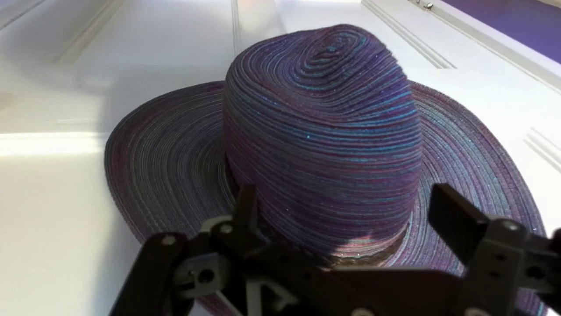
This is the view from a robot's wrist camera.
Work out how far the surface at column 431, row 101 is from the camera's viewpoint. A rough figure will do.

Close to 0.32 m.

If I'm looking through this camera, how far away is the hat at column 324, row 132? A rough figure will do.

Estimated at 0.19 m.

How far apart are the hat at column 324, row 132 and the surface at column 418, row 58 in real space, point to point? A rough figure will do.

My estimate is 0.51 m.

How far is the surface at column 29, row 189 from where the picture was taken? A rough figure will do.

Estimated at 0.31 m.

